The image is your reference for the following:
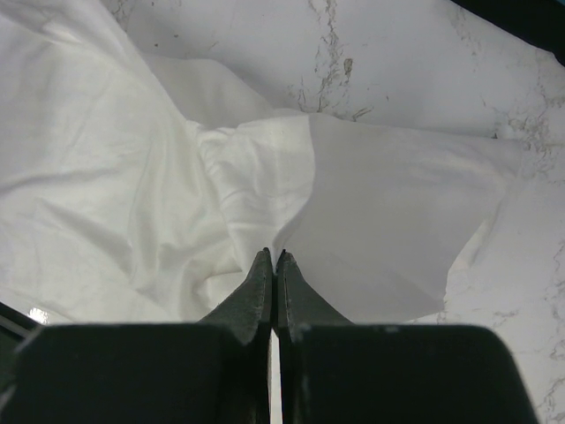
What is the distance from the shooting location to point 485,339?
0.111ft

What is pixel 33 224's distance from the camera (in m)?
0.408

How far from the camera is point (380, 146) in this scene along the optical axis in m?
0.282

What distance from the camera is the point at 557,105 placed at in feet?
0.814

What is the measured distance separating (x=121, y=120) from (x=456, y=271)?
34.7 centimetres

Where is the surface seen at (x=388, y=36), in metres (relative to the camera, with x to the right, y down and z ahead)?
(0.086, -0.140, 0.272)

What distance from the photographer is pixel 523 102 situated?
253 millimetres

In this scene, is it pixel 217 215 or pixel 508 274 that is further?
pixel 217 215

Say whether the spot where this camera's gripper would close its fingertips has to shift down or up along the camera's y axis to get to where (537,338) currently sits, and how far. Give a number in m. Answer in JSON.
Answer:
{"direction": "down", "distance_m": 0.080}

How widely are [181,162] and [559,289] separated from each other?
0.339 m

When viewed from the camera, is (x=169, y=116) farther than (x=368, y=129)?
Yes

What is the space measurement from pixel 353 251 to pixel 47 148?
1.159ft

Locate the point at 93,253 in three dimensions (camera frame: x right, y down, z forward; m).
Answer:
(-0.213, 0.045, 0.388)

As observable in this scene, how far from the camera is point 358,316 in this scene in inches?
10.97

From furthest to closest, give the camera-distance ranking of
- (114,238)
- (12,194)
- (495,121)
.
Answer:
(12,194) → (114,238) → (495,121)

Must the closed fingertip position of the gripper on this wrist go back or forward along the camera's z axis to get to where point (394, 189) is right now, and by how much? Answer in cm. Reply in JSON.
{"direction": "forward", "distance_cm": 13.2}

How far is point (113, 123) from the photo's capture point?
35.5 centimetres

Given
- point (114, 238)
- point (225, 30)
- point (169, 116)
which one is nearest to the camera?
point (225, 30)

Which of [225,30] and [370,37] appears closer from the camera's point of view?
[370,37]

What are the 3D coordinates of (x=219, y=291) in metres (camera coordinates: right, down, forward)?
(-0.061, 0.078, 0.341)

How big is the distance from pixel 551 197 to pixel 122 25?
40.7cm

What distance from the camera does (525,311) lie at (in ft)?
0.895

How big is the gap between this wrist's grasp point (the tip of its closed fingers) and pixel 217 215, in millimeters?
191

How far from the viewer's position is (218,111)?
1.043ft

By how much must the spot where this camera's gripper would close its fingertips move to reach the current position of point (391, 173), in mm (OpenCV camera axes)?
(92, -53, 131)

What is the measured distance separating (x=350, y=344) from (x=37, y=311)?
0.516 metres

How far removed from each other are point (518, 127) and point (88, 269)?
44.2cm
